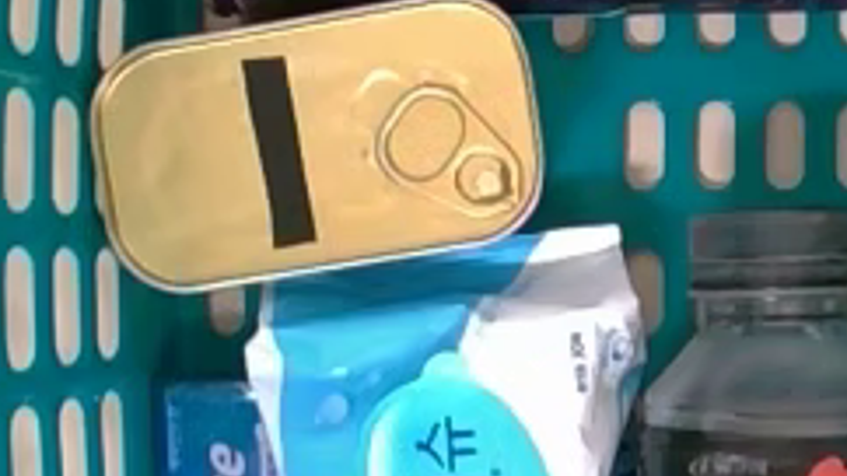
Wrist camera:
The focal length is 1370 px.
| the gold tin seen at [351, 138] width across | 5.6 cm |
